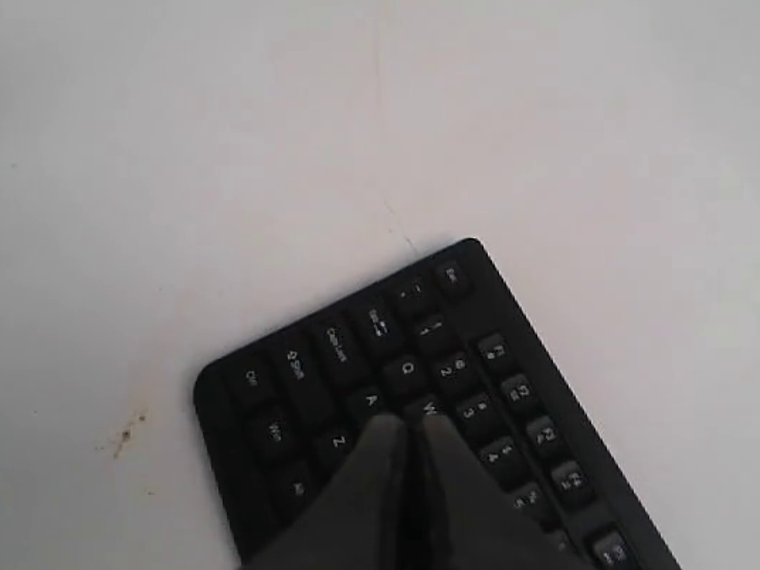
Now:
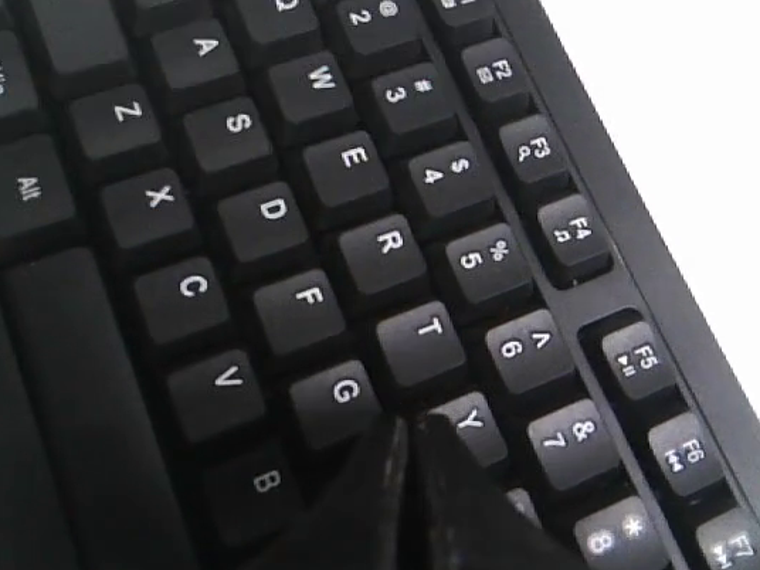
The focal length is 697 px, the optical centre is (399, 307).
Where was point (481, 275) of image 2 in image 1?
[498, 465]
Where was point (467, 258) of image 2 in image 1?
[490, 456]
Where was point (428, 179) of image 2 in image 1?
[467, 415]
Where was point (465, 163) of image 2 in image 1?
[485, 405]
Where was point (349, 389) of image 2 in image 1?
hidden
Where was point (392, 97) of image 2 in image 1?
[445, 372]
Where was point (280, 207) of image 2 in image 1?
hidden
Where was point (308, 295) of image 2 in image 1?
hidden
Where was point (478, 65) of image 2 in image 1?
[488, 350]
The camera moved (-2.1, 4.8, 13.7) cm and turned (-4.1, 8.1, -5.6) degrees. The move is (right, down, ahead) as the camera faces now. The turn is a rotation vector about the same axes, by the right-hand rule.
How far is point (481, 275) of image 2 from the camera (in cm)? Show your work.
Match in image 1: (498, 465)
Lens distortion: small
With the camera's turn undone = (498, 465) rotated by (4.1, -8.1, 5.6) degrees = (385, 416)
Parallax in y = 416 - 275 = 141 px
Pixels from centre = 416 - 307 = 109 px
Depth = (focal length * move down - pixels from centre * move ahead) / parallax = (697 * 4.8 - 109 * 13.7) / 141 = (3345.6 - 1493.3) / 141 = 1852.3 / 141 = 13.1 cm
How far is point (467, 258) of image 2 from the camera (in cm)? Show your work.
Match in image 1: (490, 456)
Lens distortion: small
With the camera's turn undone = (490, 456) rotated by (4.1, -8.1, 5.6) degrees = (378, 407)
Parallax in y = 407 - 258 = 149 px
Pixels from centre = 407 - 307 = 100 px
Depth = (focal length * move down - pixels from centre * move ahead) / parallax = (697 * 4.8 - 100 * 13.7) / 149 = (3345.6 - 1370) / 149 = 1975.6 / 149 = 13.3 cm
